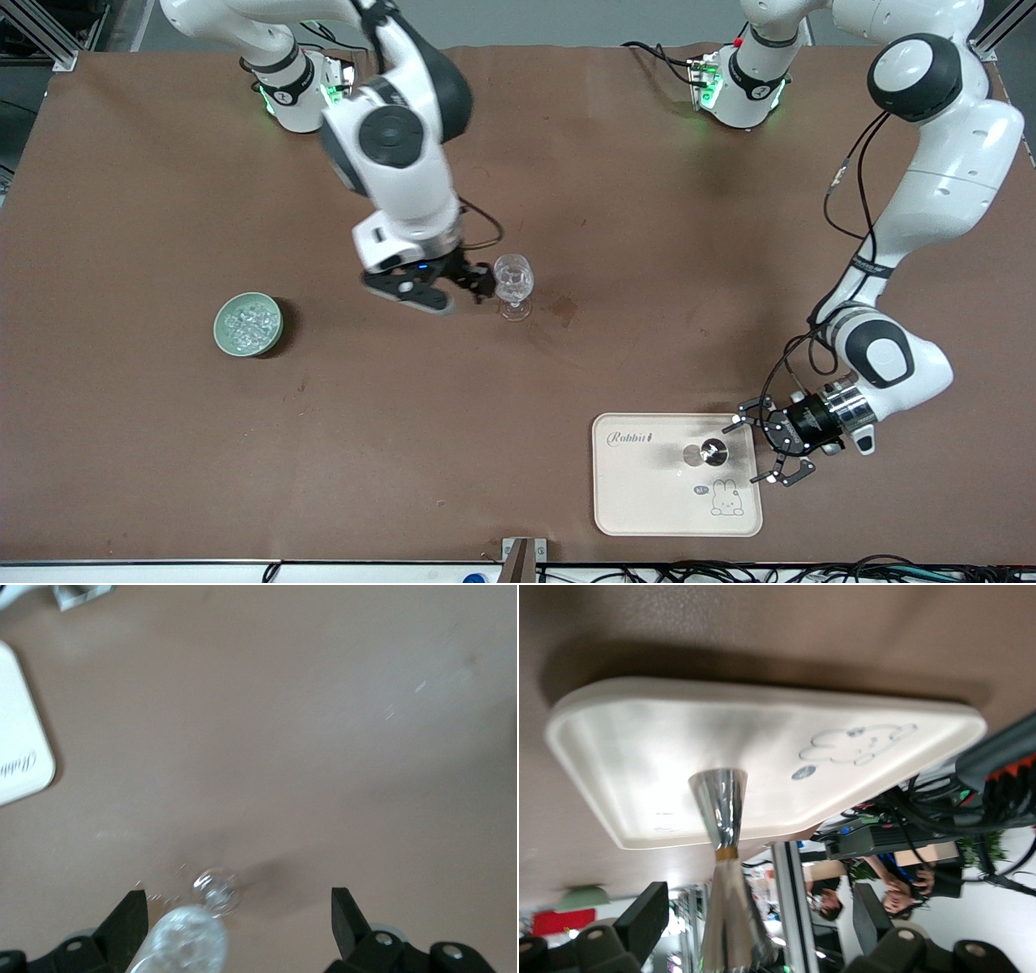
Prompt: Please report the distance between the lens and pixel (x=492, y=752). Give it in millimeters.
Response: 411 millimetres.

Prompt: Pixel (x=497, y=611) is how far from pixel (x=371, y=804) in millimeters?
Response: Around 296 millimetres, point to point.

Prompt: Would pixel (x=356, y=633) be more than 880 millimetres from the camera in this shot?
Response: No.

